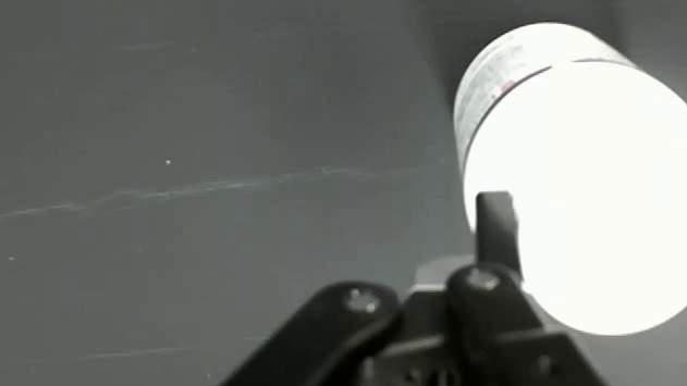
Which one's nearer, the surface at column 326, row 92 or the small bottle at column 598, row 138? The small bottle at column 598, row 138.
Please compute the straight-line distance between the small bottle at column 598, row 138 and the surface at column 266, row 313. 0.172 metres.
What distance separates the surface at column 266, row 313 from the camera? 0.299 metres.
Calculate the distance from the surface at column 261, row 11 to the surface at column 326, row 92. 0.033 metres.
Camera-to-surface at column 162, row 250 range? 0.298 metres.
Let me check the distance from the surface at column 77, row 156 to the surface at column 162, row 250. 0.043 metres.
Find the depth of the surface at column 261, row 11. 0.259 metres.
